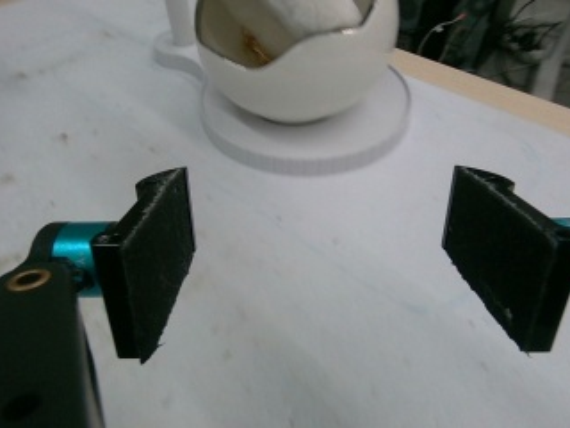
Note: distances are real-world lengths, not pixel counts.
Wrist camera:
As the crow flies, the point at 120,286 to the point at 138,123 is twenty-six centimetres.
The camera sees the point at 179,222 at a depth of ten centimetres.
The distance from the camera to the point at 241,386 is eighteen centimetres.
Of the point at 503,27 and the point at 287,195, the lower depth value goes to the point at 287,195.
The point at 503,27 and the point at 162,371 sit about one hundred eighty-five centimetres from each other.
Between the point at 162,371 and the point at 138,123, the one lying at greater depth is the point at 138,123.
